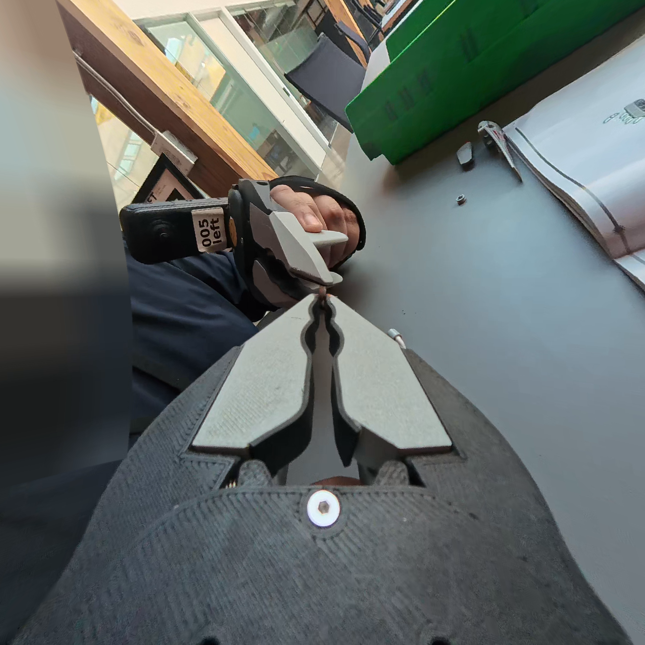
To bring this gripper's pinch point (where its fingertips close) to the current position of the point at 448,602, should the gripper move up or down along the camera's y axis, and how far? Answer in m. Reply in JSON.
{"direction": "down", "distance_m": 0.055}

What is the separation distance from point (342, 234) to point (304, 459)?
173mm

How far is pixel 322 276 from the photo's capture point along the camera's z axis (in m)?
0.145

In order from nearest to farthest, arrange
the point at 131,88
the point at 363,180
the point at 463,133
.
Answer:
the point at 463,133, the point at 363,180, the point at 131,88

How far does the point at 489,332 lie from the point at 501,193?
131 mm

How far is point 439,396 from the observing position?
78 mm

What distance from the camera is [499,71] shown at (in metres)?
0.276

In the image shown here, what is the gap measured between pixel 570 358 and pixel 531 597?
0.125 meters

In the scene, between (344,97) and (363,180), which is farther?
(344,97)

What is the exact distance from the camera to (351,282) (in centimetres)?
30.9

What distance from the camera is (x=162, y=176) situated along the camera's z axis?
734 millimetres

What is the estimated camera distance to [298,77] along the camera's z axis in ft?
3.433

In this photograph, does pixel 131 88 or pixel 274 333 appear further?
pixel 131 88

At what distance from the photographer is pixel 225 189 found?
945 mm

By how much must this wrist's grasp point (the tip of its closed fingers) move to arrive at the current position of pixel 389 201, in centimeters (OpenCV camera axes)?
(8.7, -14.3, 19.7)

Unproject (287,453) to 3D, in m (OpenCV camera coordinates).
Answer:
(-0.009, 0.034, 0.071)

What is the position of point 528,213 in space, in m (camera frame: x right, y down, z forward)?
(0.144, -0.076, 0.189)

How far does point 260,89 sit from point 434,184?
16.547 feet

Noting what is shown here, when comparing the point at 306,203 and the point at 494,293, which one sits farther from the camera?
the point at 306,203

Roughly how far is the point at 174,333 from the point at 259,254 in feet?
0.568

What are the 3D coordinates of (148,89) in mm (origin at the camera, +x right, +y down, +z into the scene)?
(-488, -652, 758)

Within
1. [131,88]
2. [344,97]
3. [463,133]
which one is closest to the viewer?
[463,133]

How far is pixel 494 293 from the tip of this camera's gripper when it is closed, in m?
0.113

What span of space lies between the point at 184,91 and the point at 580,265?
111.8 cm

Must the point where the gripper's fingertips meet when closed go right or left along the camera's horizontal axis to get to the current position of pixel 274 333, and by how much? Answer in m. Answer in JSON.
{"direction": "left", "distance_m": 0.018}

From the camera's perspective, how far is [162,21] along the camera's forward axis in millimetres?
2921

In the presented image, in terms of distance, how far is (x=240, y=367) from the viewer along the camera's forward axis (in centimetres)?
8.7
